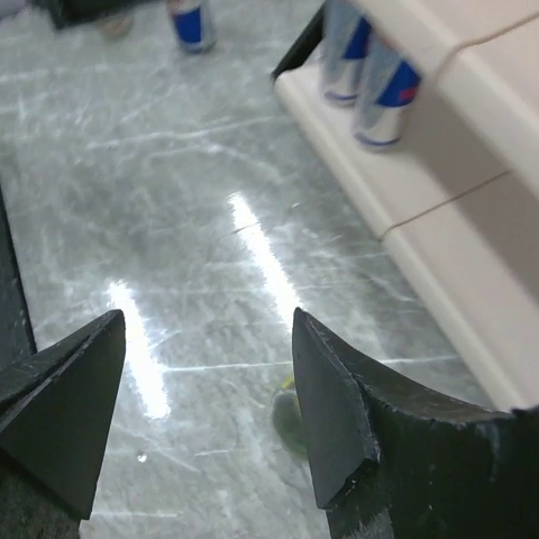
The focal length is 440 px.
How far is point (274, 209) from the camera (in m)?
0.478
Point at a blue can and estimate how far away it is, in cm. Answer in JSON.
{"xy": [192, 17], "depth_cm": 53.4}
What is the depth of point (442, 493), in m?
0.052
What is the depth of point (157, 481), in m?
0.392
